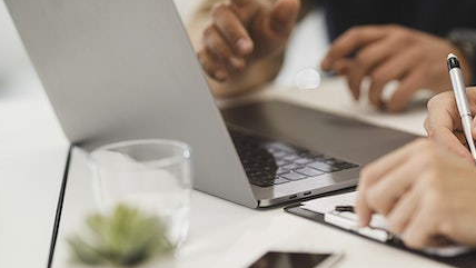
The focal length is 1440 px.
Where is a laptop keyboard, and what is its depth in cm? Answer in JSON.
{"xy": [281, 160], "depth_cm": 139.6}
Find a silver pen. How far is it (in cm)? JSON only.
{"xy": [463, 106], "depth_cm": 133.2}
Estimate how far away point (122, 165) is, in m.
1.121
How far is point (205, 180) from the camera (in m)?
1.273
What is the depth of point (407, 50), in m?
1.671
